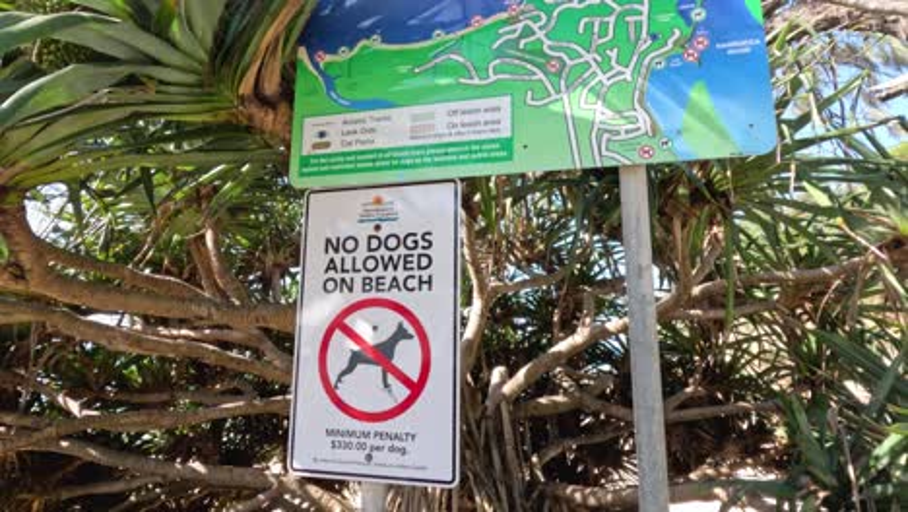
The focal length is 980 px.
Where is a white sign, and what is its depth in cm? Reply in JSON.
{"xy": [379, 338], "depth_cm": 199.4}
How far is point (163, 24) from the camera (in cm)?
215.2
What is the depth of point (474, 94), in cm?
201.5
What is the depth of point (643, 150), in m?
1.893
